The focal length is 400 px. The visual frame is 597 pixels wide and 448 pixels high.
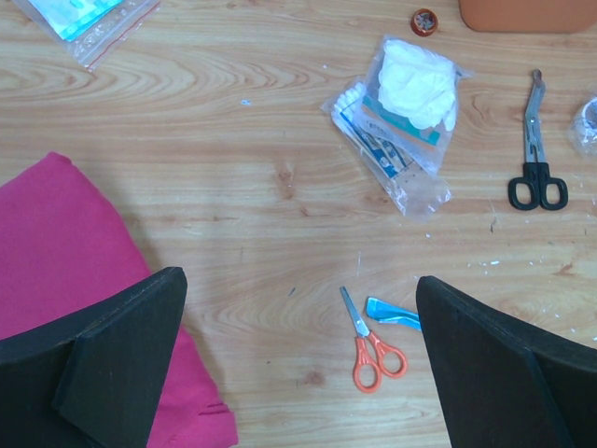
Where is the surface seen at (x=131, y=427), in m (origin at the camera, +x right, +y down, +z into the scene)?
(-0.043, 0.053, 0.104)

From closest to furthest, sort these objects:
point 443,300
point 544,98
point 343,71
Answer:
point 443,300, point 343,71, point 544,98

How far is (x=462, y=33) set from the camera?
404 mm

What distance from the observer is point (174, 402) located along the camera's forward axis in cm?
27.2

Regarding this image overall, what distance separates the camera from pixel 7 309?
263mm

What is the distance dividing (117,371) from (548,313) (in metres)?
0.40

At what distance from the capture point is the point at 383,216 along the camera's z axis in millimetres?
366

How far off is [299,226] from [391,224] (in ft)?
0.28

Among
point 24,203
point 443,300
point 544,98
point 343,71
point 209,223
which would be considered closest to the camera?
point 443,300

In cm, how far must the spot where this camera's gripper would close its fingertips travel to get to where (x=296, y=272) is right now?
20.0

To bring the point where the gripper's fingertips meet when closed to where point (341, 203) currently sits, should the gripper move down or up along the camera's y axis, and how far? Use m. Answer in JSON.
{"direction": "up", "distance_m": 0.038}

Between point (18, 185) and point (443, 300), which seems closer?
point (443, 300)

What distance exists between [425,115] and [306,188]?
132mm

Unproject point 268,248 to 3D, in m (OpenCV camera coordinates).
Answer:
(-0.026, 0.021, 0.347)

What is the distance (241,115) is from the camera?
36.0 centimetres

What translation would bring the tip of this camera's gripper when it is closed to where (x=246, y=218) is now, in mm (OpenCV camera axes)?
(-45, -24, 199)

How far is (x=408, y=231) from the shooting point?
0.37 metres

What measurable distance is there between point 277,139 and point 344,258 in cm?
12.1

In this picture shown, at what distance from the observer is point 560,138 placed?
15.90 inches

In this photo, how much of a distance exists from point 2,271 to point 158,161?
0.457 ft

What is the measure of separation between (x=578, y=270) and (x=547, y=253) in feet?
0.12

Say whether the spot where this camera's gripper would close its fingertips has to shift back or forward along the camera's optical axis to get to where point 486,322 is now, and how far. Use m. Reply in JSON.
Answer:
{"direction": "back", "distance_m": 0.055}

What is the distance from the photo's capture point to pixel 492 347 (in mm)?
88

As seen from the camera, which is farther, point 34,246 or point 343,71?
point 343,71

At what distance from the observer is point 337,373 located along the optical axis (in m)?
0.34

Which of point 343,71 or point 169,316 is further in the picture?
point 343,71

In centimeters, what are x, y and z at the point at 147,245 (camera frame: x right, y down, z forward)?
(-12.5, 1.7, 33.4)
